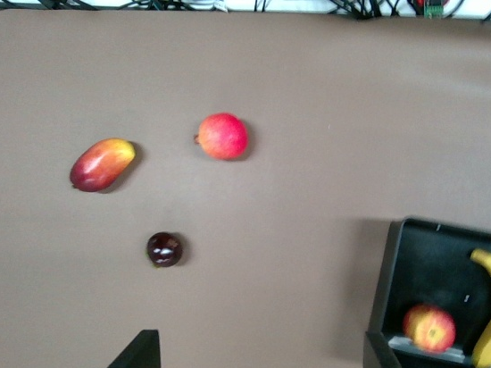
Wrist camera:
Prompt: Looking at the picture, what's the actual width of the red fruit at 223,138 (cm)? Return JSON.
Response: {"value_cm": 7.7}

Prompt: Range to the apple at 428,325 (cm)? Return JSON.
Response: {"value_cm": 52.9}

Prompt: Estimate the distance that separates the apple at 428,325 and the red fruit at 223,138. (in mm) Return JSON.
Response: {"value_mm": 427}

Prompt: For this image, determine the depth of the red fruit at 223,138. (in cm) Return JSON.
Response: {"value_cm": 53.5}

